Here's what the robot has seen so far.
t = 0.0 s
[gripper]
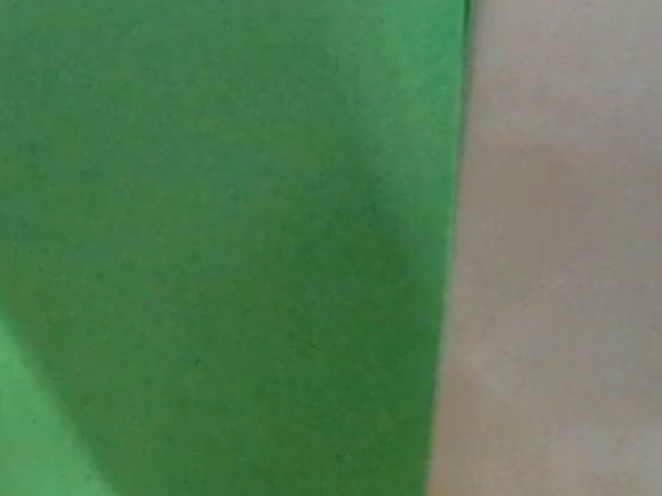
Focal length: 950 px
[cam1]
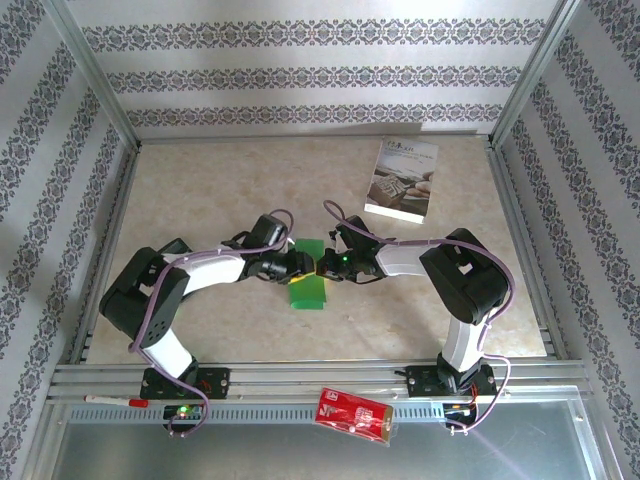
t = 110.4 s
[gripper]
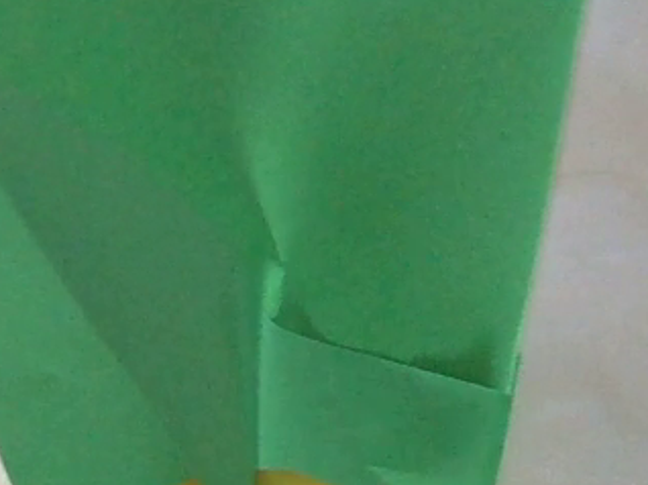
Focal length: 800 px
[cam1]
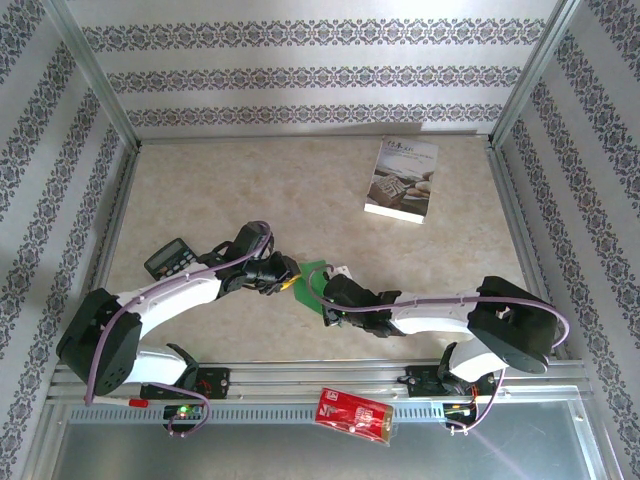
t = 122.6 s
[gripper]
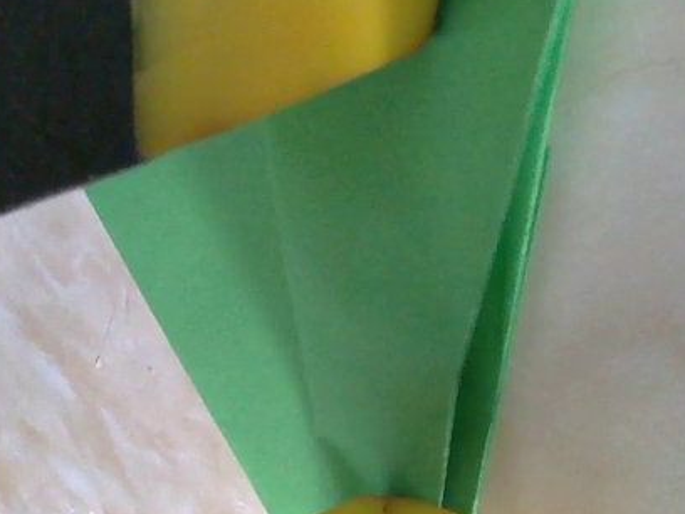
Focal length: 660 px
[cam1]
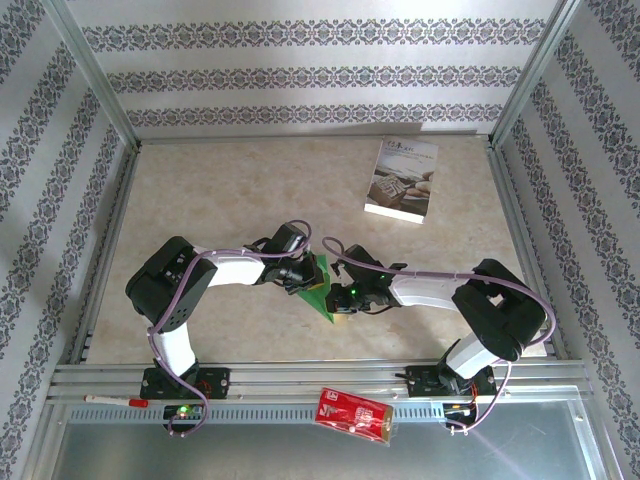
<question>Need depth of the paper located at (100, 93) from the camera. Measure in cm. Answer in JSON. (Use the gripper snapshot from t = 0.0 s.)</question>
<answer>{"estimate_cm": 8.5}</answer>
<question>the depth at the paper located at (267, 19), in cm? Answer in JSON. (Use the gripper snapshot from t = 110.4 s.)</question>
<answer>{"estimate_cm": 11.7}</answer>
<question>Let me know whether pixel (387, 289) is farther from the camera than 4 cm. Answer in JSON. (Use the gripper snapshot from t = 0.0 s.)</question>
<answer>{"estimate": true}</answer>
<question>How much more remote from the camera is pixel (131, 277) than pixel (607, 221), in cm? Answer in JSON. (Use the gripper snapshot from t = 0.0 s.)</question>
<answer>{"estimate_cm": 2.4}</answer>
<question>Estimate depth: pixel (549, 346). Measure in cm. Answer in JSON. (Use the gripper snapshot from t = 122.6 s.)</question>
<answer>{"estimate_cm": 7.4}</answer>
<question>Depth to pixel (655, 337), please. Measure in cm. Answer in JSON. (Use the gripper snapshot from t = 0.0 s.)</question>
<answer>{"estimate_cm": 6.3}</answer>
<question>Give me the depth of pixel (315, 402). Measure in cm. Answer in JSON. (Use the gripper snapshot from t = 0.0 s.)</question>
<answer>{"estimate_cm": 7.9}</answer>
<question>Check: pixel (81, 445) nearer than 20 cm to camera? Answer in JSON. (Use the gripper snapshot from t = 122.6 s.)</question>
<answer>{"estimate": true}</answer>
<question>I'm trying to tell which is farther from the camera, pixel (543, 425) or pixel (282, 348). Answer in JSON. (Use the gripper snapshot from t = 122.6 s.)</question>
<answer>{"estimate": "pixel (282, 348)"}</answer>
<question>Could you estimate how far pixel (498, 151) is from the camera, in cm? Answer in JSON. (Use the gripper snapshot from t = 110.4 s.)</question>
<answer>{"estimate_cm": 11.0}</answer>
